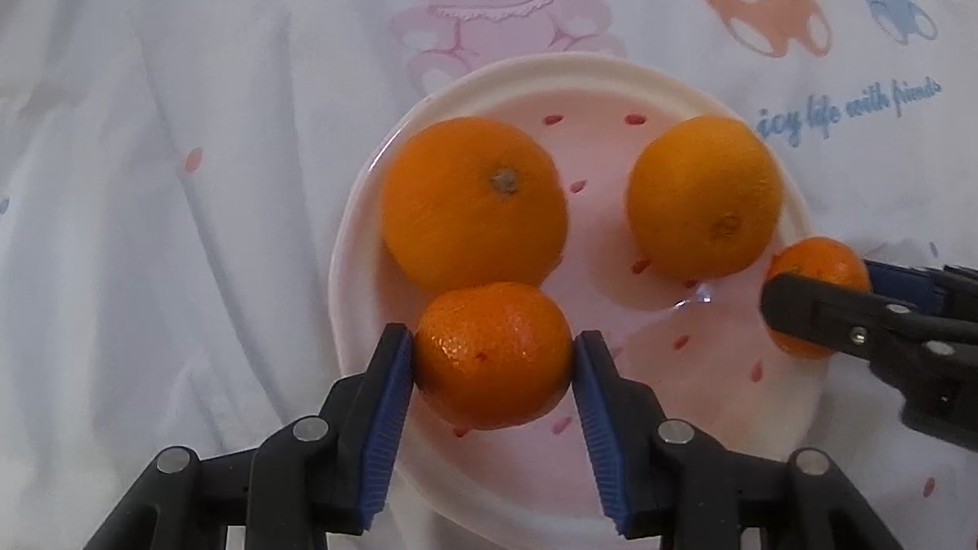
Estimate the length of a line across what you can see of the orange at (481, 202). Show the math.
True span ≈ 5.8 cm
Edges: (380, 210), (564, 196)
Apparent span = √((564 − 380)² + (210 − 196)²) = 185 px
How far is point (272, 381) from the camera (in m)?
0.148
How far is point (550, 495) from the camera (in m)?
0.144
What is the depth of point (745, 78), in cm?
21.3
